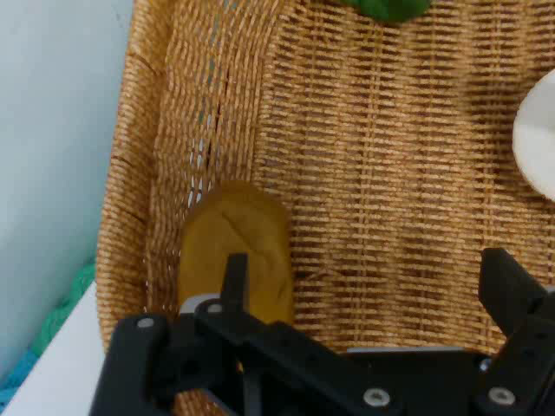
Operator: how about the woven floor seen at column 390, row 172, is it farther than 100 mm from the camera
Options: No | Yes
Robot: Yes
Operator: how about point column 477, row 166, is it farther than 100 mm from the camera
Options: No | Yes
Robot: Yes
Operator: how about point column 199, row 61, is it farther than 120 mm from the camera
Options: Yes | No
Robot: Yes
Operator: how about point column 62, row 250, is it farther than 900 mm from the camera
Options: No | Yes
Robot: No
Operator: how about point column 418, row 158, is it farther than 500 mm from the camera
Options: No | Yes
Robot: No
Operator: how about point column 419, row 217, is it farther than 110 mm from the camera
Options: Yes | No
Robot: Yes
